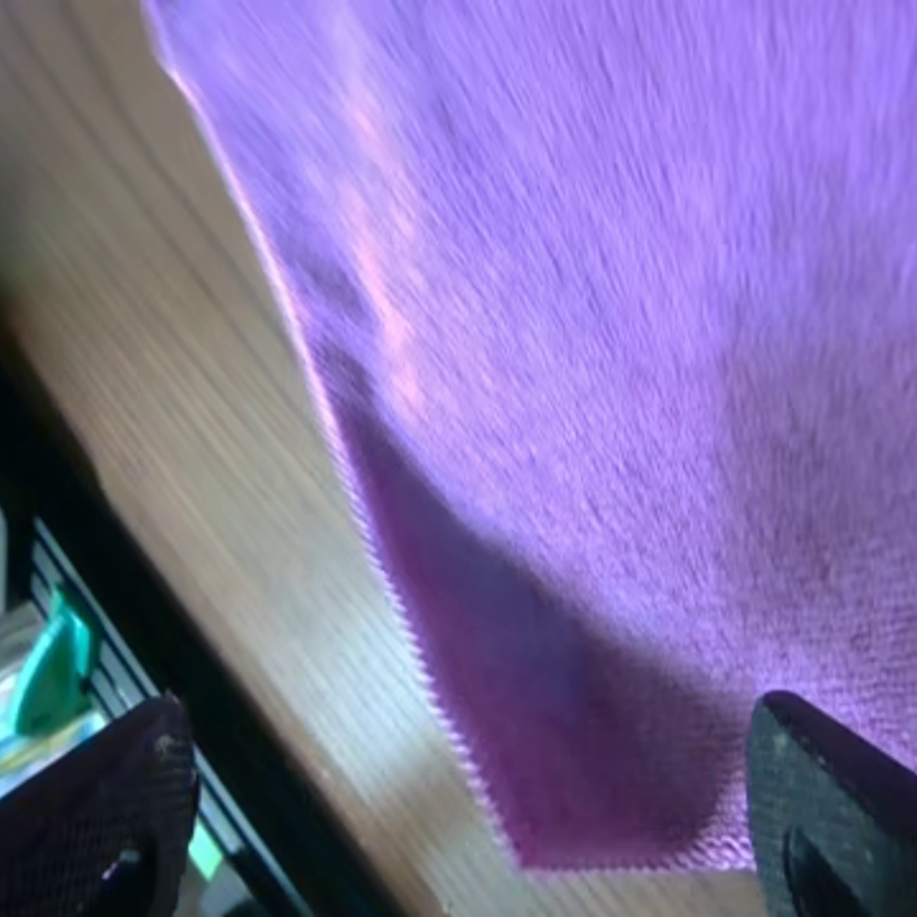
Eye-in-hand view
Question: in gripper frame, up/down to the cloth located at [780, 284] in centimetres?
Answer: You need 4.6 cm up.

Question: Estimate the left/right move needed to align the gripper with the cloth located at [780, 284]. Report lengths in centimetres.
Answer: Roughly 4.2 cm right for the cloth located at [780, 284].

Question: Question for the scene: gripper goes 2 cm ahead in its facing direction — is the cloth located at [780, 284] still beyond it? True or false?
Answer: True

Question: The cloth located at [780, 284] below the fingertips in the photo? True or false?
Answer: False.

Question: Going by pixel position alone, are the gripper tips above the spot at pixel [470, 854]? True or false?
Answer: True.

